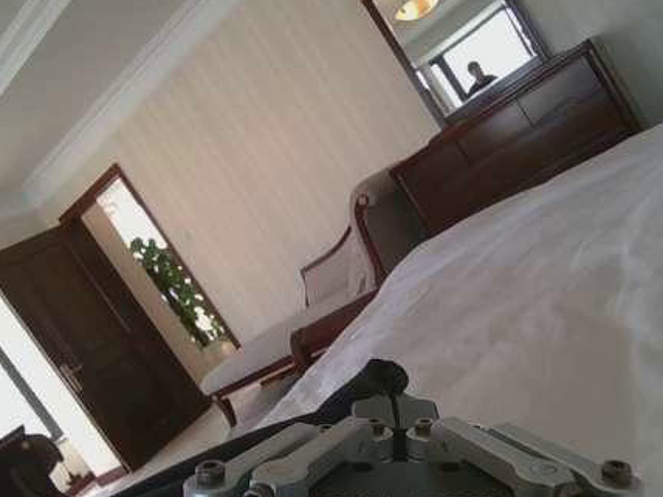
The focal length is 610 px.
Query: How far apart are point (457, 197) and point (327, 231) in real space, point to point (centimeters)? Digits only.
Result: 121
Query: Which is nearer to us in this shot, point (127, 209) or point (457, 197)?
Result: point (457, 197)
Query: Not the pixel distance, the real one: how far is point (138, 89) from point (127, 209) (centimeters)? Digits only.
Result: 116
